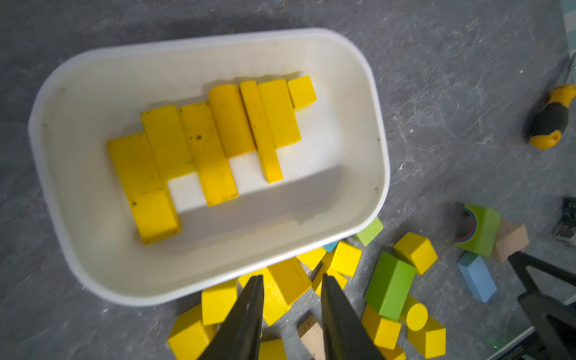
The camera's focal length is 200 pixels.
Looking through the camera, the point at (x=429, y=195) is about 272 mm away.
The camera is separated from the point at (x=173, y=46) by 137 mm.
The point at (x=91, y=313) lies at roughly 184 mm from the camera.
Between the point at (x=506, y=211) and the point at (x=329, y=239), the one that lies farther from the camera is the point at (x=506, y=211).
The range from the camera to the point at (x=463, y=22) is 284 mm.
From where the picture was taken, the point at (x=521, y=115) is about 313 mm away.
The 3D distance between the point at (x=91, y=313) and the point at (x=463, y=22) comes to 544 mm.
